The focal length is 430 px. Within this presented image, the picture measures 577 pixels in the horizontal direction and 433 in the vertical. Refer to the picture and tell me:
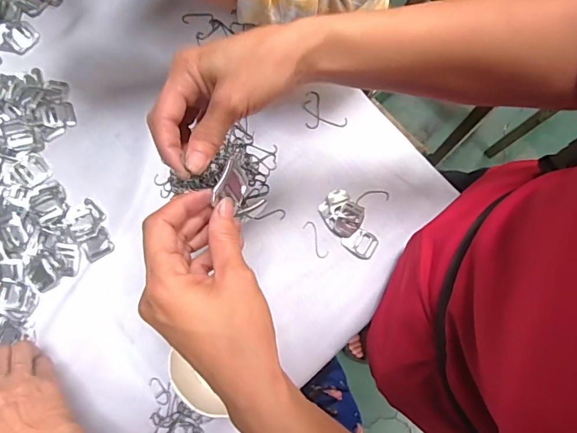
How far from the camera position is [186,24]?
0.533m

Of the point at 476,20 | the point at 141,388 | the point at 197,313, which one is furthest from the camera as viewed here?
the point at 141,388

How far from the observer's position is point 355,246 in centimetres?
47.9

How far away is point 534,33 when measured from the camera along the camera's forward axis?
27.3 centimetres

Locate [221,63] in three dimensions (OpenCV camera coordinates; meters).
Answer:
(-0.042, -0.097, 0.272)

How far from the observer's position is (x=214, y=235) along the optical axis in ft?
0.853

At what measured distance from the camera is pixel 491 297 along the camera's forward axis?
0.269 metres

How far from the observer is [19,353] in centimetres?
39.4

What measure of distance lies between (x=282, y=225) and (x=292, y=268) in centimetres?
4.9

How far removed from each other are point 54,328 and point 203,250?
27.6 cm

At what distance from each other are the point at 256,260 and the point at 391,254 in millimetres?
149

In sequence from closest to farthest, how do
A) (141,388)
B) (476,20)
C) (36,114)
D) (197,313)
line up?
(197,313) → (476,20) → (141,388) → (36,114)

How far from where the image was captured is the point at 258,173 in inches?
19.45

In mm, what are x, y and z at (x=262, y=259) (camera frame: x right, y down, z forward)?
(-29, 48, 475)

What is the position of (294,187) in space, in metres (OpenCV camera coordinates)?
(0.007, -0.033, 0.493)

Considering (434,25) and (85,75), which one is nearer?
(434,25)

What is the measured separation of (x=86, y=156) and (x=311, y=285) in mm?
298

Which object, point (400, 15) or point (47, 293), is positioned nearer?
point (400, 15)

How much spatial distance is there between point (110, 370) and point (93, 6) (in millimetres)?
442

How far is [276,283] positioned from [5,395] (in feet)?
0.857

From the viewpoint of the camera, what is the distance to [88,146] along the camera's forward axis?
1.635 ft

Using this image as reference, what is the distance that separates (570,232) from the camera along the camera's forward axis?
0.637 feet
